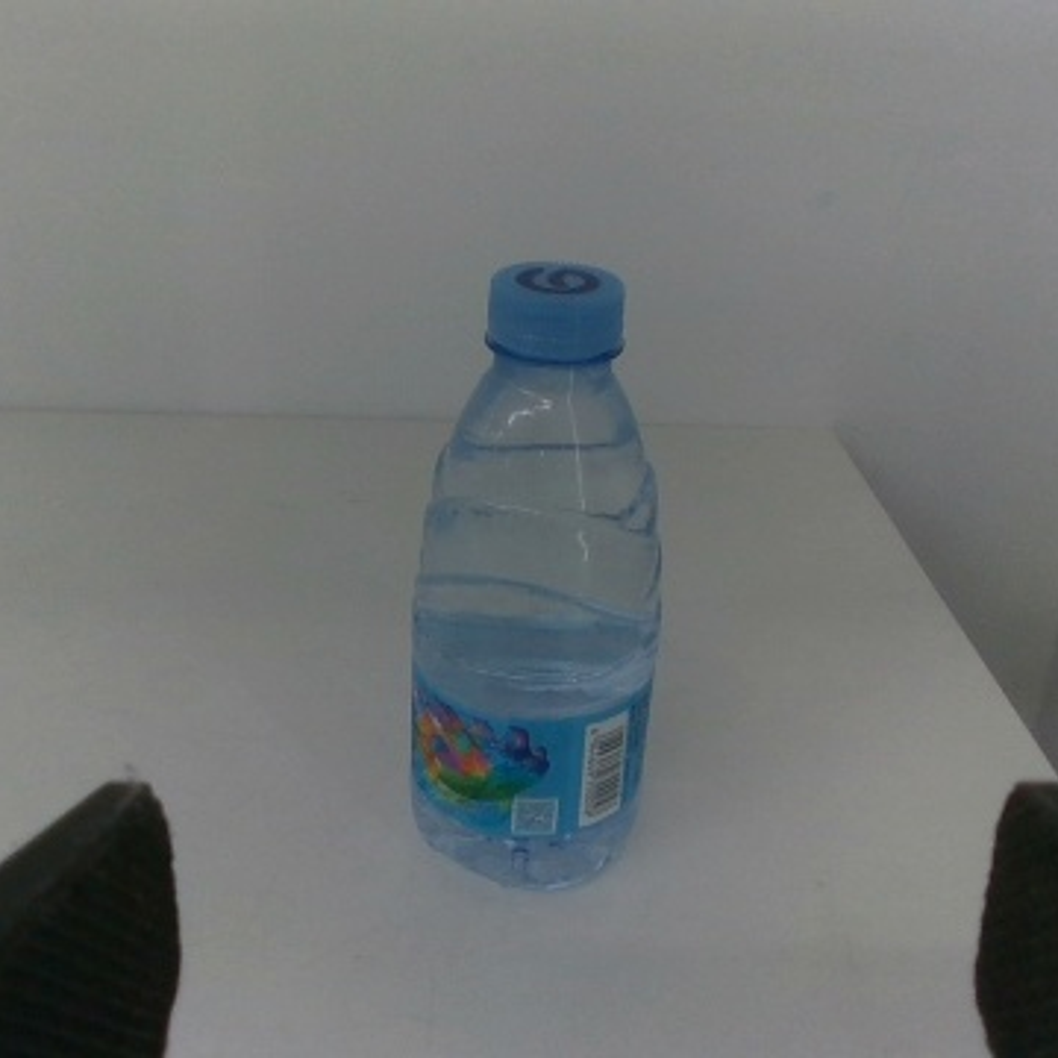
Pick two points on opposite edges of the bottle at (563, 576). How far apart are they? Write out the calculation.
Actual span ≈ 6.1 cm
Edge pixels: (420, 566), (657, 584)
Span in the image = √((657 − 420)² + (584 − 566)²) = 238 px
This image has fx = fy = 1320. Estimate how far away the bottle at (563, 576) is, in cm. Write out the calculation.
Depth = focal length × actual span ÷ span in the image = 1320 × 6.1 ÷ 238 = 33.8 cm
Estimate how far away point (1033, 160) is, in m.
0.588
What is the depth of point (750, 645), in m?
0.486
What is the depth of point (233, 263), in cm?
59.4
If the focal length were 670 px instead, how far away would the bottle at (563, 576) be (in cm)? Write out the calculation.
Depth = focal length × actual span ÷ span in the image = 670 × 6.1 ÷ 238 = 17.2 cm
